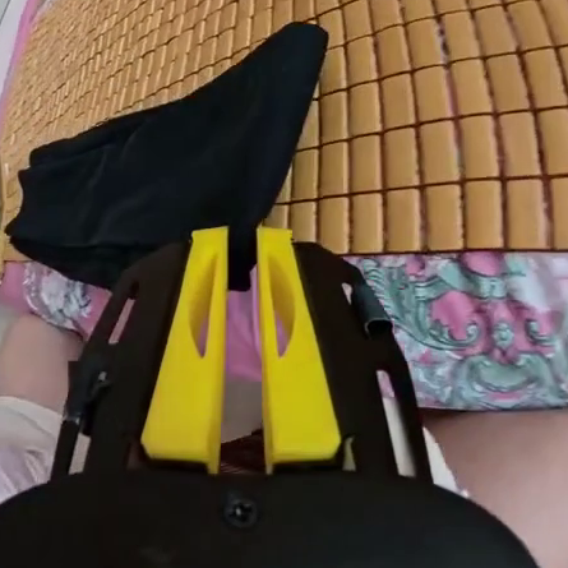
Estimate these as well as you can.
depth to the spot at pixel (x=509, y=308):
16.3 cm.
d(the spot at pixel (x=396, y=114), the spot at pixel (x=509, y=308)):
12.4 cm.
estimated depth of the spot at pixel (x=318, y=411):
6.9 cm.
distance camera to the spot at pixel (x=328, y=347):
8.1 cm.
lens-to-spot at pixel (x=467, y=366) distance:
18.0 cm.
